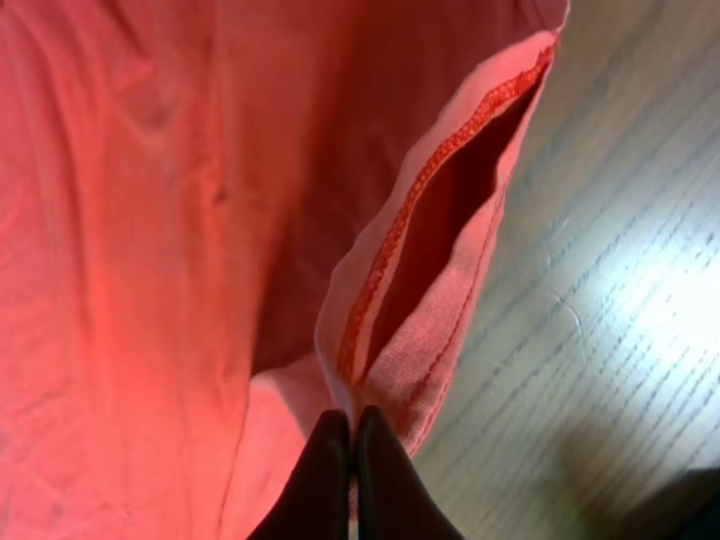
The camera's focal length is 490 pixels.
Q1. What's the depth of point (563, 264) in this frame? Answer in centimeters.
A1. Maybe 23.4 cm.

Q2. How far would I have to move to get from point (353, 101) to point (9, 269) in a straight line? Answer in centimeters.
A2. Looks like 26.4 cm.

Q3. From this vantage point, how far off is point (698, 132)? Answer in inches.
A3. I'd estimate 7.9 in.

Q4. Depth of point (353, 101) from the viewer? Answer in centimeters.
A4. Roughly 23.5 cm.

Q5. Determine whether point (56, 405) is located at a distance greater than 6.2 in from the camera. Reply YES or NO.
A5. YES

